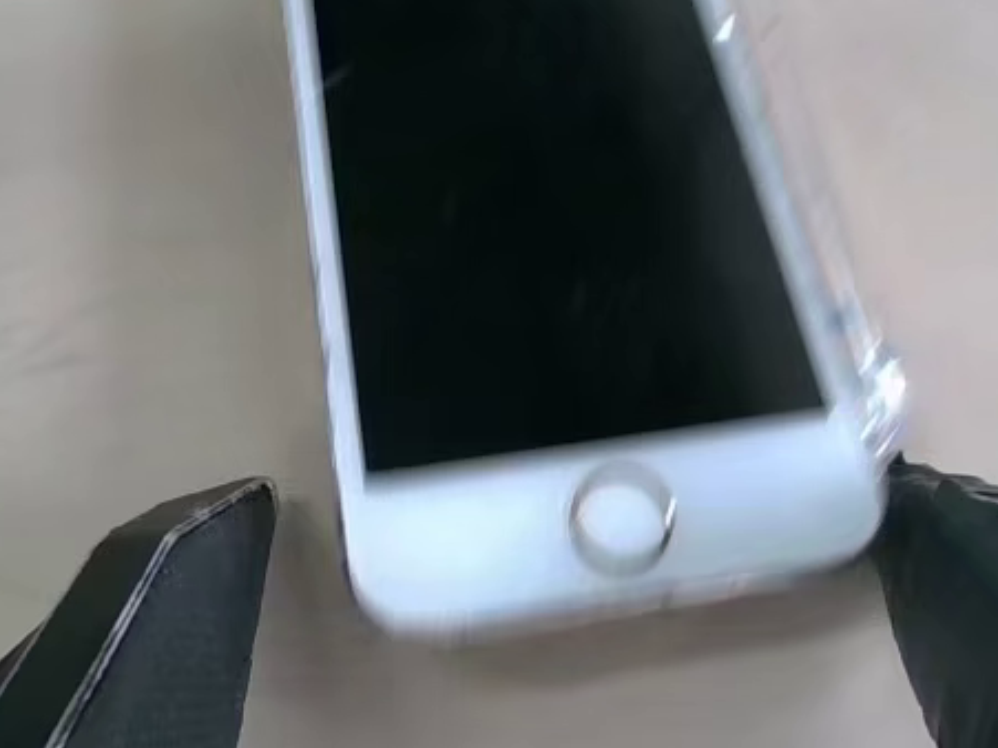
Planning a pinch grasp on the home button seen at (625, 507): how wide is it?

1.1 cm.

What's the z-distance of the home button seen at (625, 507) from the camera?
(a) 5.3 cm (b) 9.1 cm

b

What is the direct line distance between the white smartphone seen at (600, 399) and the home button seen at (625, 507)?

1.3 cm.

